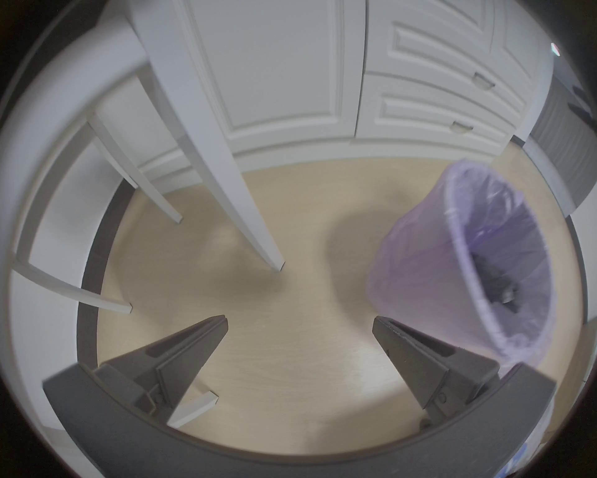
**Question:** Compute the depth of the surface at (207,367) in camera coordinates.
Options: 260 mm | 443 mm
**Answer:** 260 mm

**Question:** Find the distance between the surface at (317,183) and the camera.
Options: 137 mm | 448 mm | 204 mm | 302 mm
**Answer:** 448 mm

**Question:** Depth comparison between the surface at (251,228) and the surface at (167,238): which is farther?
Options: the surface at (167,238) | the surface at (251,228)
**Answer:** the surface at (167,238)

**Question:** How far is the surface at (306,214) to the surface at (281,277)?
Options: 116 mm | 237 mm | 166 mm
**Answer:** 166 mm

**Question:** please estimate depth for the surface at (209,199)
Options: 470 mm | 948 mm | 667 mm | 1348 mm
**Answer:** 470 mm

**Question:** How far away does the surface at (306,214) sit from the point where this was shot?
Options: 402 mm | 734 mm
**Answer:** 402 mm

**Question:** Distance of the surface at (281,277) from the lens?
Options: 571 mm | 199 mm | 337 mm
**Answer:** 337 mm

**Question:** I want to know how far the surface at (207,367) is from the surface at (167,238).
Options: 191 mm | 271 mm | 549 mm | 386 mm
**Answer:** 386 mm

